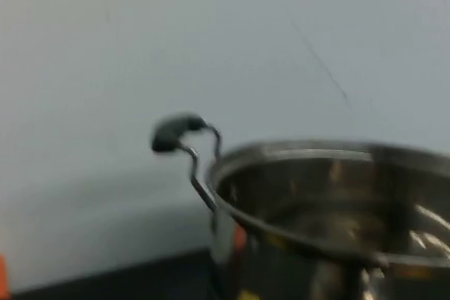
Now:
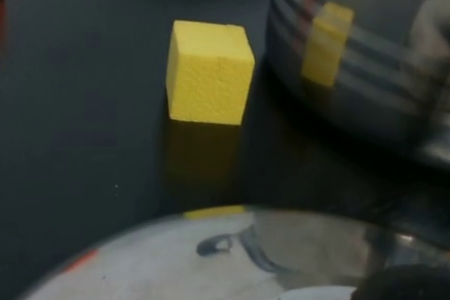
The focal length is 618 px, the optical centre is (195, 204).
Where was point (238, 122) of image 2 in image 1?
out of view
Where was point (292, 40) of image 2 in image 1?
out of view
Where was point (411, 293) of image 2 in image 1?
out of view
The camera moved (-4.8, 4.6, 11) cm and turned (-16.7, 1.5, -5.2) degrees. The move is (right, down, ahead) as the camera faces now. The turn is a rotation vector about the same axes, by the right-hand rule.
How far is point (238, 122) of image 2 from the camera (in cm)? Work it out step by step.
Match in image 1: out of view, so can't triangulate
Depth ~ 32.4 cm
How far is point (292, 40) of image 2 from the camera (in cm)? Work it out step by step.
Match in image 1: out of view, so can't triangulate
Depth ~ 33.9 cm
